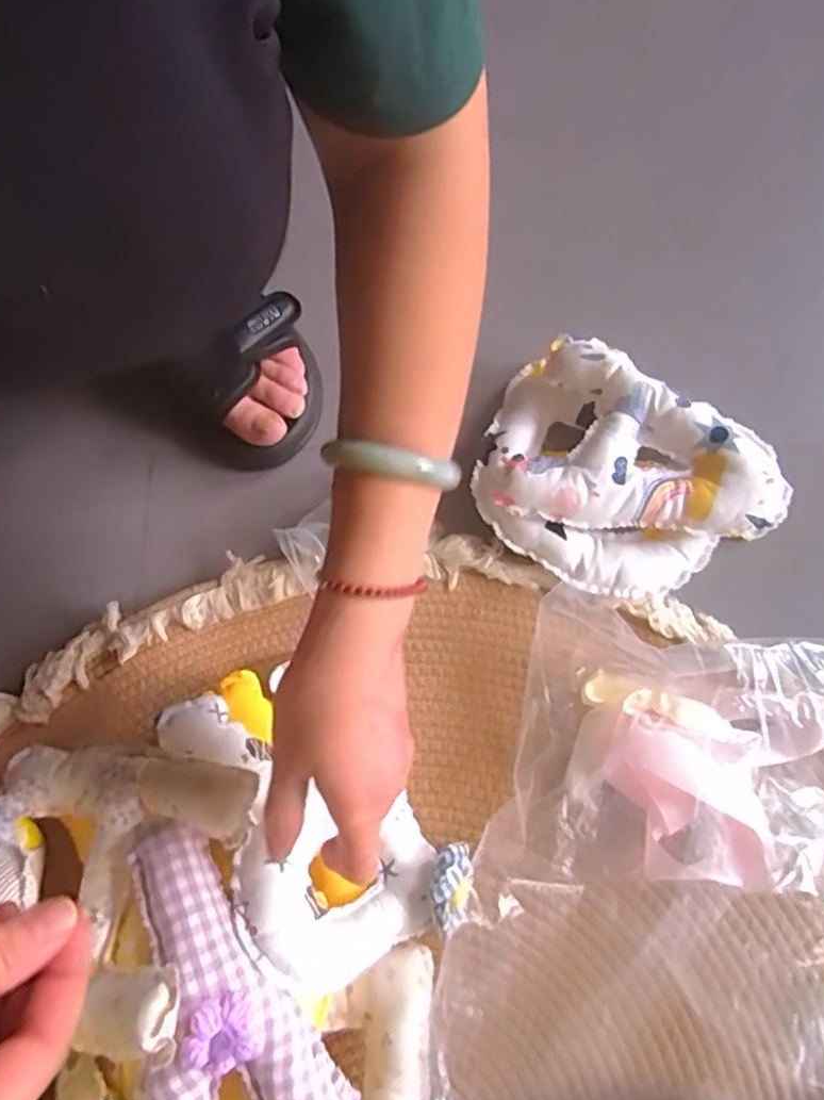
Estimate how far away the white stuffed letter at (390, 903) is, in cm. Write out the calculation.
Opposite edges: (283, 977), (469, 862)
Real span ≈ 13.4 cm
Apparent span = √((469 - 283)² + (977 - 862)²) = 219 px
Focal length ≈ 730 px
Distance = focal length · real span / apparent span = 730 · 13.4 / 219 = 44.7 cm
